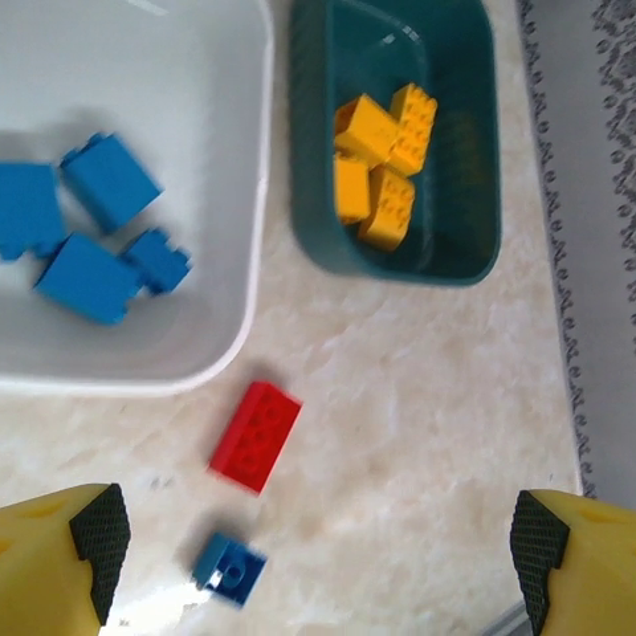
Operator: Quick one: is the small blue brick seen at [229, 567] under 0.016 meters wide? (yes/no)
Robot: No
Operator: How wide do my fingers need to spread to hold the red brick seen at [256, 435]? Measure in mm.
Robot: 36 millimeters
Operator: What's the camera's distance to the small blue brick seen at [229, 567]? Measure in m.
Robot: 0.31 meters
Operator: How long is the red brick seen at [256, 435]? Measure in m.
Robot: 0.06 meters
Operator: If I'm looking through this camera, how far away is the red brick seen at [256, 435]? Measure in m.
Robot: 0.32 meters
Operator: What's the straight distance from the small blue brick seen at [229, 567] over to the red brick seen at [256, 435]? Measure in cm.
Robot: 8 centimeters
